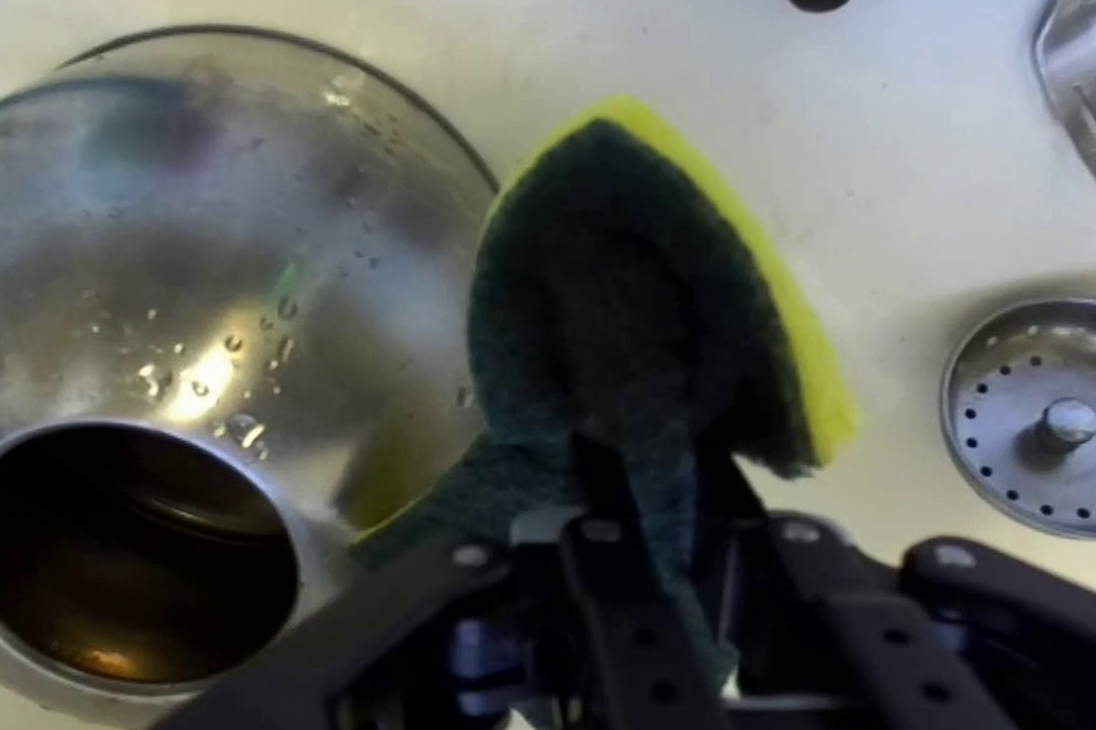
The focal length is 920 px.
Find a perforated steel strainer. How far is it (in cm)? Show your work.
Pixel: (1086, 398)
Endpoints: (1087, 299), (1087, 537)
Size in pixels = 537 - 299 = 238 px
Physical size ≈ 7.4 cm
Depth = focal length · physical size / size in pixels = 920 · 7.4 / 238 = 28.6 cm
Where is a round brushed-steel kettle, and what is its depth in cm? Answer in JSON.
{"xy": [142, 323], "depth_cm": 18.7}
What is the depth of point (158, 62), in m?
0.222
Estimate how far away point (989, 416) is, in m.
0.300
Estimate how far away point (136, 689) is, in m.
0.218
